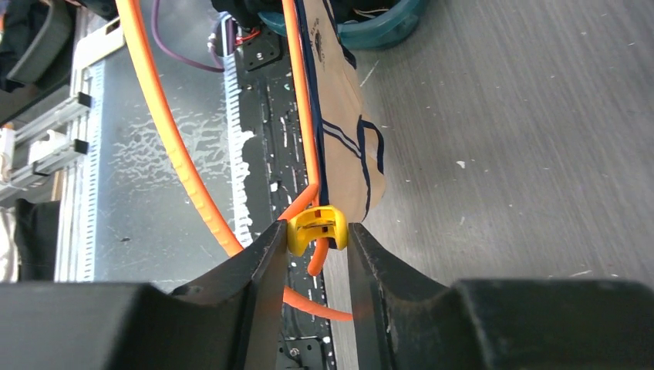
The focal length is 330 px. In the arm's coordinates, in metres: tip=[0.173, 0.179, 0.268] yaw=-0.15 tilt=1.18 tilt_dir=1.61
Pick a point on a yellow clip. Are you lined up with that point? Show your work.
Yellow clip: at (316, 227)
Where the gripper would land, going straight down: (316, 229)
Gap right in the picture ≈ 0.002 m
Gap up in the picture ≈ -0.001 m
Picture right, in the arm's axes = (cos(yaw), sin(yaw)) = (cos(-0.15), sin(-0.15)) = (0.989, -0.149)
Picture up, in the arm's axes = (-sin(yaw), cos(yaw)) = (0.149, 0.989)
Move = gap right × picture right + gap up × picture up = 0.002 × (0.989, -0.149) + (-0.001) × (0.149, 0.989) = (0.002, -0.001) m
New position = tip + move = (0.173, 0.179) + (0.002, -0.001) = (0.175, 0.178) m
Length of the move = √(0.002² + (-0.001)²) = 0.002 m
Lined up (within 0.02 m)? 0.002 < 0.02, so yes
